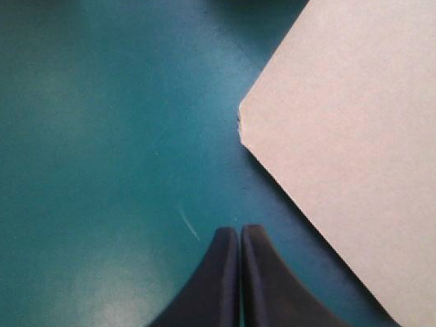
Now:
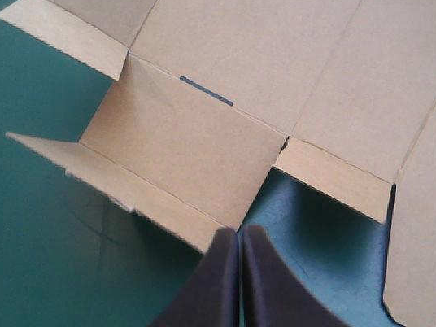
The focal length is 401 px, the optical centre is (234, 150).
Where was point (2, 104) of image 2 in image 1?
out of view
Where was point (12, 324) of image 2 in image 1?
out of view
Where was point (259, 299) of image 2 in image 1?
on the gripper
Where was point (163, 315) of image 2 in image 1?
on the gripper
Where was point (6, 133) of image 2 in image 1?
out of view
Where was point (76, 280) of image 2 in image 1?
out of view
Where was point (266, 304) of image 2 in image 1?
on the gripper
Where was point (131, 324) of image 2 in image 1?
out of view
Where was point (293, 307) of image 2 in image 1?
on the gripper
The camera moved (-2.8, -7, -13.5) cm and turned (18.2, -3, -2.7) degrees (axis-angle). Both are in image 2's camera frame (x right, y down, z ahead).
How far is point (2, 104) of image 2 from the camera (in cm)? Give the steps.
Same point in image 1: out of view, so can't triangulate
Depth by eye ≈ 50.2 cm
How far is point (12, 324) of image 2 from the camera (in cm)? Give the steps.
Same point in image 1: out of view, so can't triangulate
Depth by eye ≈ 35.5 cm
